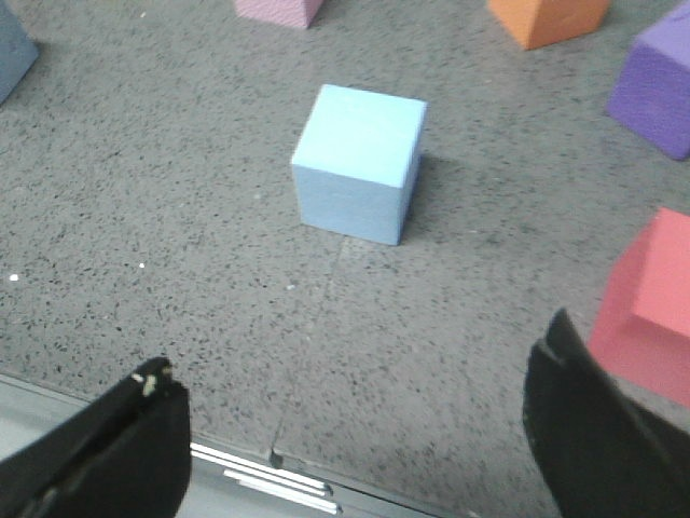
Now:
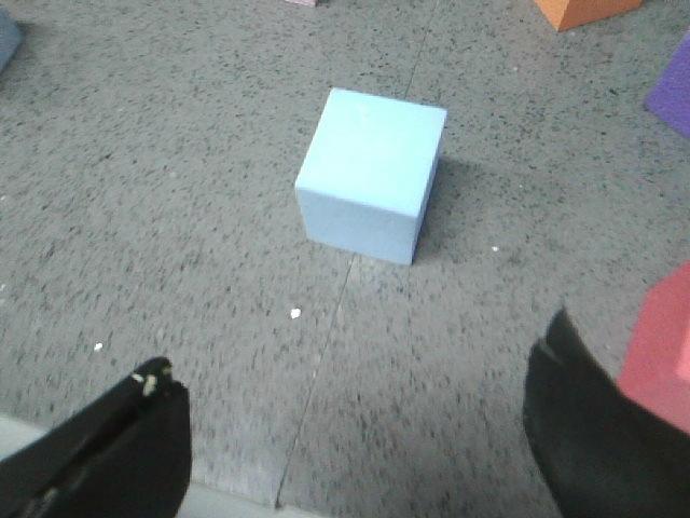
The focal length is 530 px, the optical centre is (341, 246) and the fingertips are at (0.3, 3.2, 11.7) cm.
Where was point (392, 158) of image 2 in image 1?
[377, 140]
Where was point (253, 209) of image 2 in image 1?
[252, 198]
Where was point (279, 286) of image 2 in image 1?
[276, 263]
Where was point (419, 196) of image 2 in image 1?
[403, 169]
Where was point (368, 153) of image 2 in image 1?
[356, 136]
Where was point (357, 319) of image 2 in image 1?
[348, 292]
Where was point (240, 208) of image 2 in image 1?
[240, 197]
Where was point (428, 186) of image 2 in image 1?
[411, 168]
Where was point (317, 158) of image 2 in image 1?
[311, 141]
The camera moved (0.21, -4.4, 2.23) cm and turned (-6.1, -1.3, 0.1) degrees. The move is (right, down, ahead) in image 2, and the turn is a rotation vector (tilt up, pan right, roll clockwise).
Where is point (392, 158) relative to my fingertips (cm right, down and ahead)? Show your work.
In image 1: (377, 140)
Lens distortion: small
Corrected for the turn = (377, 140) rotated by (6.1, 1.3, -0.1) degrees = (390, 79)
Parallax in y = 79 − 158 = -79 px
Pixels from centre = 79 − 246 = -167 px
Depth = (focal length × move down − pixels from centre × move ahead) / parallax = (530 × (-4.4) − (-167) × 2.23) / (-79) = (-2332 − (-372.41)) / (-79) = -1959.59 / (-79) = 24.8 cm
Right of the camera = (x − centre x) × depth / focal length = (392 − 341) × 24.8 / 530 = 2.4 cm
Down from the camera = (y − centre y) × depth / focal length = (158 − 246) × 24.8 / 530 = -4.1 cm
Offset = (right, down, depth) − fingertips = (2.4, -4.1, 24.8) − (0.3, 3.2, 11.7) = (2.1, -7.3, 13.1) cm
If I closed now, would that point be between the fingertips? no
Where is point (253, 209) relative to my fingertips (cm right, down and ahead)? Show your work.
In image 1: (252, 198)
Lens distortion: small
Corrected for the turn = (252, 198) rotated by (6.1, 1.3, -0.1) degrees = (263, 141)
Parallax in y = 141 − 209 = -68 px
Pixels from centre = 141 − 246 = -105 px
Depth = (focal length × move down − pixels from centre × move ahead) / parallax = (530 × (-4.4) − (-105) × 2.23) / (-68) = (-2332 − (-234.15)) / (-68) = -2097.85 / (-68) = 30.9 cm
Right of the camera = (x − centre x) × depth / focal length = (253 − 341) × 30.9 / 530 = -5.1 cm
Down from the camera = (y − centre y) × depth / focal length = (209 − 246) × 30.9 / 530 = -2.2 cm
Offset = (right, down, depth) − fingertips = (-5.1, -2.2, 30.9) − (0.3, 3.2, 11.7) = (-5.4, -5.4, 19.2) cm
If I closed now, would that point be between the fingertips? no
